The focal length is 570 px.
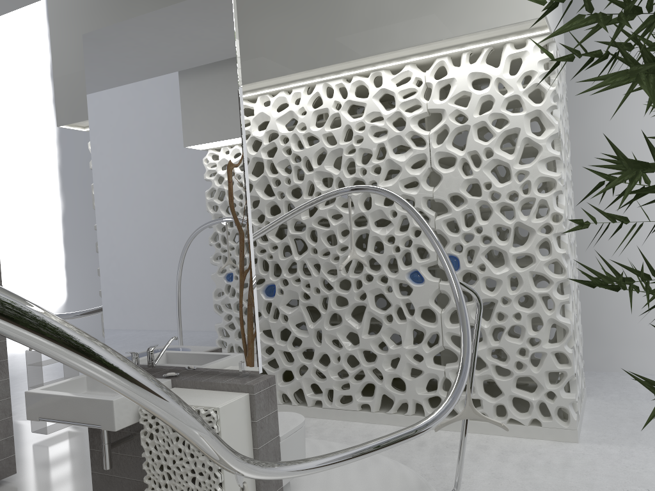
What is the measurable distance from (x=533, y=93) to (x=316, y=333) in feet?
9.41

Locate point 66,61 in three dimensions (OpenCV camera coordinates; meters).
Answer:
(-2.81, -1.98, 6.11)

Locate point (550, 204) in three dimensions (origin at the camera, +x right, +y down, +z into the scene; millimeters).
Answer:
(1701, -315, 4327)

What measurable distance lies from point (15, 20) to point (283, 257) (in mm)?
8526

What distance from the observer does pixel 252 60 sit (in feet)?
16.5

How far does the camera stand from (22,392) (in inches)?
282

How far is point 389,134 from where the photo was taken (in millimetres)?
4894

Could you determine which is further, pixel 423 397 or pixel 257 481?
pixel 423 397

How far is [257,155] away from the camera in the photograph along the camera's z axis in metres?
5.52

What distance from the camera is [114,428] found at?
105 inches

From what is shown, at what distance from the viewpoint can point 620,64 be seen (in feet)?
19.9

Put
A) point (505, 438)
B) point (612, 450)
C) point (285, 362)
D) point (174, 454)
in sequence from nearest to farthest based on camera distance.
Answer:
point (174, 454) → point (612, 450) → point (505, 438) → point (285, 362)

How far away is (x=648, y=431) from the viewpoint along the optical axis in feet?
14.6

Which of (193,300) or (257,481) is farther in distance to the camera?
(193,300)

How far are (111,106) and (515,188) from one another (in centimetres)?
298

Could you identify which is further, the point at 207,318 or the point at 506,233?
the point at 506,233

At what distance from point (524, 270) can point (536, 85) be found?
1.43 meters

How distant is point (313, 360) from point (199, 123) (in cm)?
295

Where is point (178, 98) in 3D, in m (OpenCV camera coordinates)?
(-0.81, -0.79, 3.06)

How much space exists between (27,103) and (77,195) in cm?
214

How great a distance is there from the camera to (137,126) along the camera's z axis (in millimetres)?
3207

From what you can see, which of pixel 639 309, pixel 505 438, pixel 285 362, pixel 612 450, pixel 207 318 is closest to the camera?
pixel 207 318

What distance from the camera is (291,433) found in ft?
10.6
